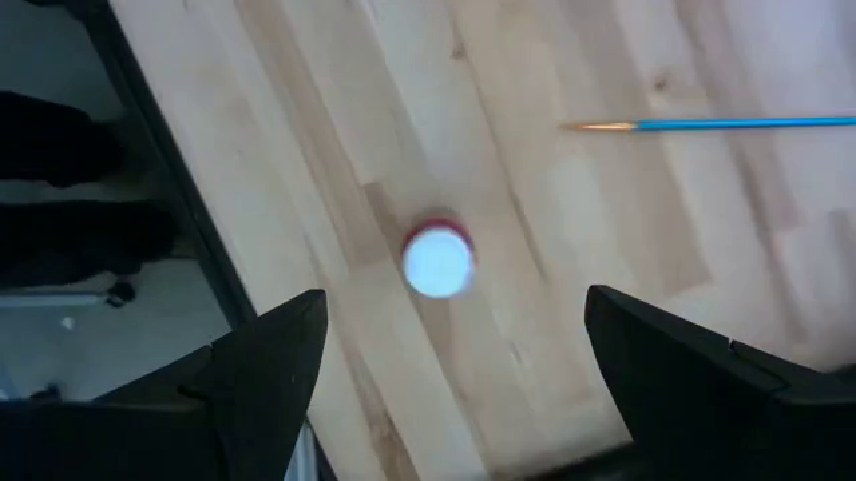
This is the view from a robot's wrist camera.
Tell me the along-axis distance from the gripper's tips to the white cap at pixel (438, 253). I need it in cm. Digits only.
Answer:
6.2
